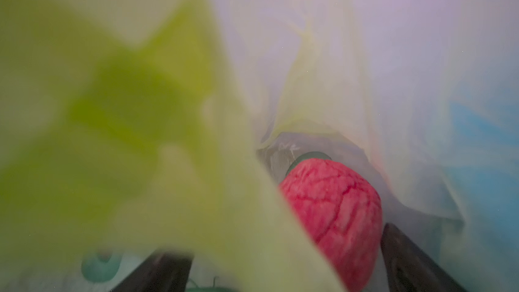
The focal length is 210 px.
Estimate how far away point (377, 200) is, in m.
0.121
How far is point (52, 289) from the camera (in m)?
0.143
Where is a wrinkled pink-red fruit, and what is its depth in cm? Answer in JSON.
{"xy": [340, 235], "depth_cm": 10.8}
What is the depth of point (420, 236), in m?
0.150
